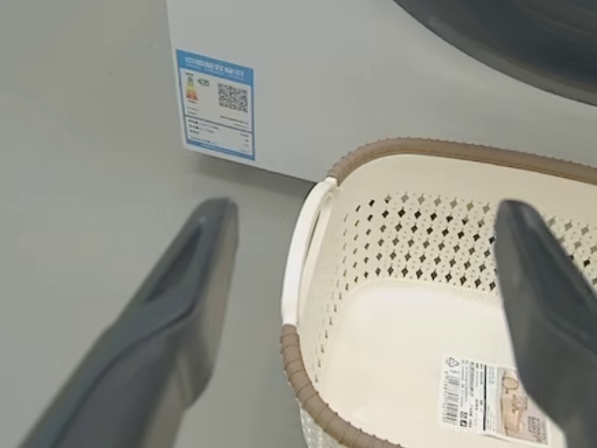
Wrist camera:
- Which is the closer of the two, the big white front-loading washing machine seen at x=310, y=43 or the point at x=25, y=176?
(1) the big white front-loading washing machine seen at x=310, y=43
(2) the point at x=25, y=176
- 1
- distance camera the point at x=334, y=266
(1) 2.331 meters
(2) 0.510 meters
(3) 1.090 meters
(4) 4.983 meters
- 2
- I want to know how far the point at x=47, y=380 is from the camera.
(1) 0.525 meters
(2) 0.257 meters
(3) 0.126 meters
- 1
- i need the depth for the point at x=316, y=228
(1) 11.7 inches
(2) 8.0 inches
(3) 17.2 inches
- 3
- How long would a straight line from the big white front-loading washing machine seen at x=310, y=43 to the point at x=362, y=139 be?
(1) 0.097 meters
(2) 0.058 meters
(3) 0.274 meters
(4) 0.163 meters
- 1
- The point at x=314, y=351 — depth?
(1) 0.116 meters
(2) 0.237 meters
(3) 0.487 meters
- 3
